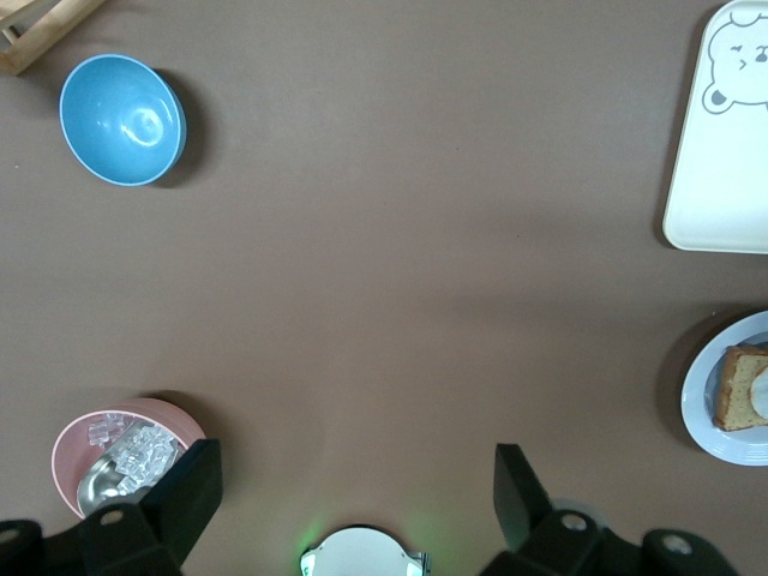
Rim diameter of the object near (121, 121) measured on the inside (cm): 12 cm
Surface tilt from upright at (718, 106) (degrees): 90 degrees
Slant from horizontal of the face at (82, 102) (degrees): 48 degrees
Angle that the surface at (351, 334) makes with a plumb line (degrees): 90 degrees
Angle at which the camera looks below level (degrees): 74 degrees
